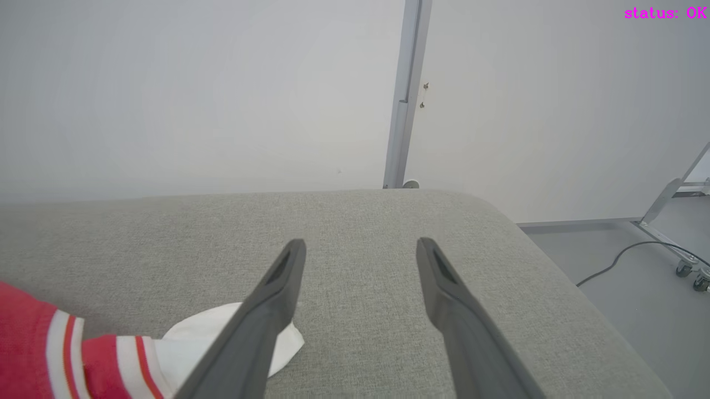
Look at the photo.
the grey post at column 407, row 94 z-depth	548 mm.
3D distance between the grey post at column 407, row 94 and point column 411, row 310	440 mm.
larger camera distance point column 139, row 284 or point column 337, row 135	Point column 337, row 135.
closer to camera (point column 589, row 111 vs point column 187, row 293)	Point column 187, row 293.
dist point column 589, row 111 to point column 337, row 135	630 mm.
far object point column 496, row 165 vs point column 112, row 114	Point column 496, row 165.
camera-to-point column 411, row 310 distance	236 mm.
